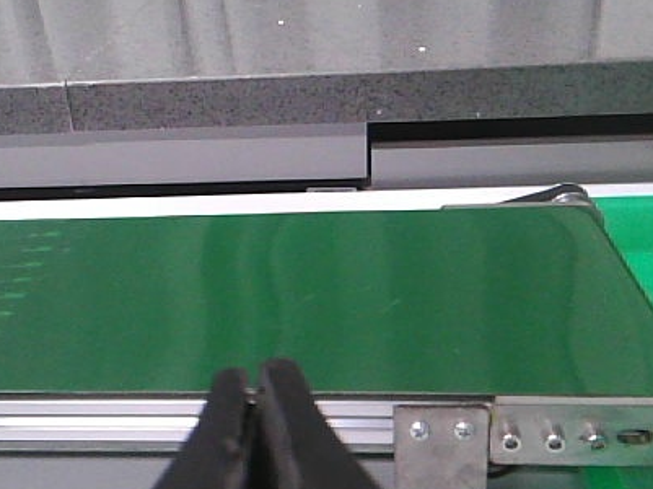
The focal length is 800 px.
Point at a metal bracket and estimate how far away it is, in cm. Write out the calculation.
Location: (438, 439)
Edge pixels: (396, 476), (486, 476)
Apparent size = 486 - 396 = 90 px
Physical size ~ 3.2 cm
Depth = focal length * physical size / apparent size = 800 * 3.2 / 90 = 28.4 cm
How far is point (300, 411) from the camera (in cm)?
9.7
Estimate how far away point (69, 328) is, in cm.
34.6
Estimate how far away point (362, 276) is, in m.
0.366
